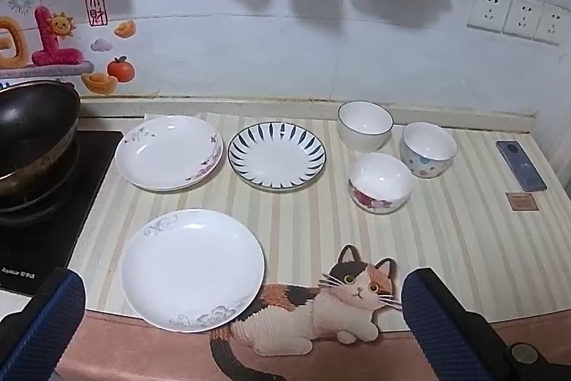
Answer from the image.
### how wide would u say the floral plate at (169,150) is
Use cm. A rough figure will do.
around 21 cm

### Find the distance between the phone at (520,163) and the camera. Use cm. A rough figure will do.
around 71 cm

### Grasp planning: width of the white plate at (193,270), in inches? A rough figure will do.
around 9 in

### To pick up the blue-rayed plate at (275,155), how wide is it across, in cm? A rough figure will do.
around 19 cm

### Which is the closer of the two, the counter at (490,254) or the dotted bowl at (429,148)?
the counter

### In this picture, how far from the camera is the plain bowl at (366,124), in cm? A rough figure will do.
around 75 cm

